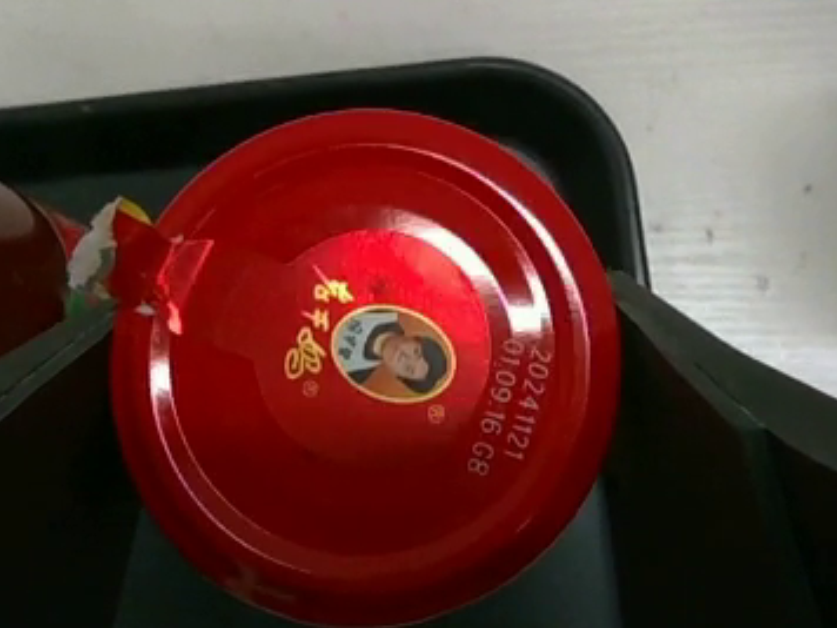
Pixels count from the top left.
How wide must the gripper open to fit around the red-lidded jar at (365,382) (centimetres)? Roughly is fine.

Around 6 centimetres

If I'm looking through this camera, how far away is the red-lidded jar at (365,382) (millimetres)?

Around 111 millimetres

